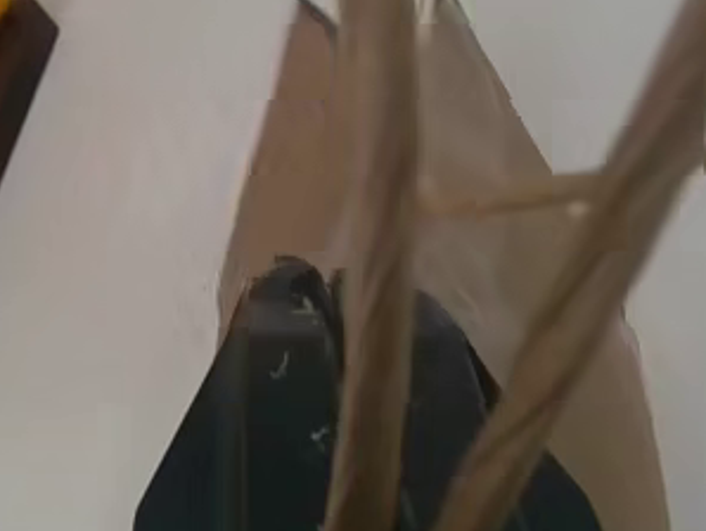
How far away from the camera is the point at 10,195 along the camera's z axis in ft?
1.147

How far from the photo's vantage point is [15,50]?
1.202ft

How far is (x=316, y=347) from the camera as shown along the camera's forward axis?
0.075 meters

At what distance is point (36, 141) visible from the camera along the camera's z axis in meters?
0.359

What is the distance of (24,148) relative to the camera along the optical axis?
361 millimetres

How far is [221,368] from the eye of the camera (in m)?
0.074

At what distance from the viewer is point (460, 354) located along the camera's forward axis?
7.9 centimetres
